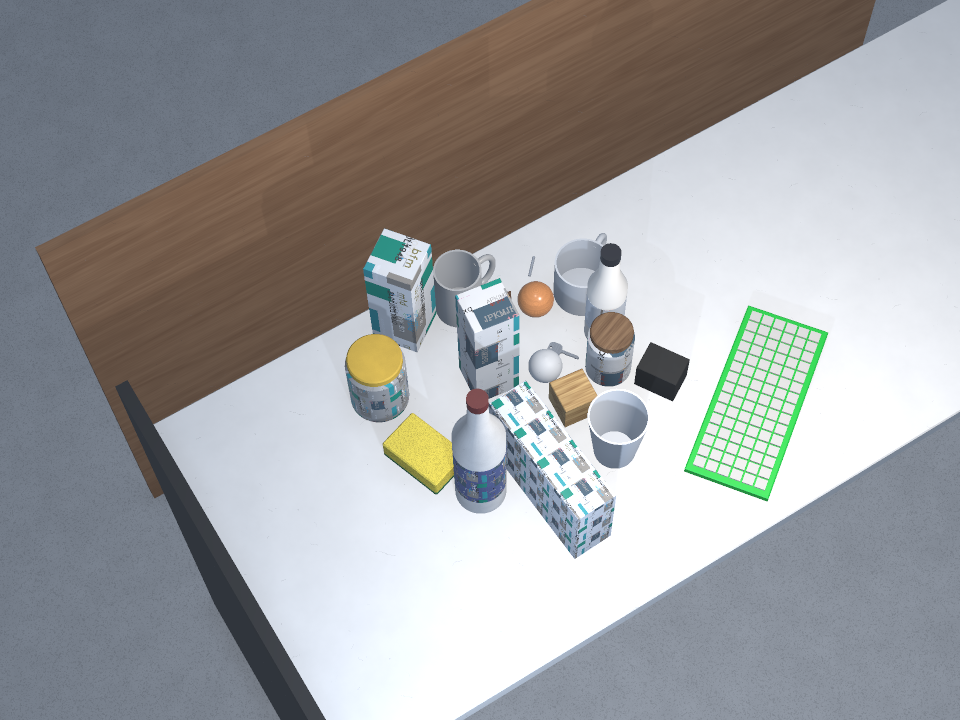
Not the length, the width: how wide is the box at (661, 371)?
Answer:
Approx. 0.07 metres.
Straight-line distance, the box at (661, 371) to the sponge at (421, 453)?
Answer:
Approx. 0.38 metres.
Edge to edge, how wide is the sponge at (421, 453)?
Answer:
Approx. 0.07 metres.
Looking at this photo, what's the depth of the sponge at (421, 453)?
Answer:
Approx. 2.47 metres.
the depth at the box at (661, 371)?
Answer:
Approx. 2.51 metres.
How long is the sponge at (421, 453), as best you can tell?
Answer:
Approx. 0.11 metres.
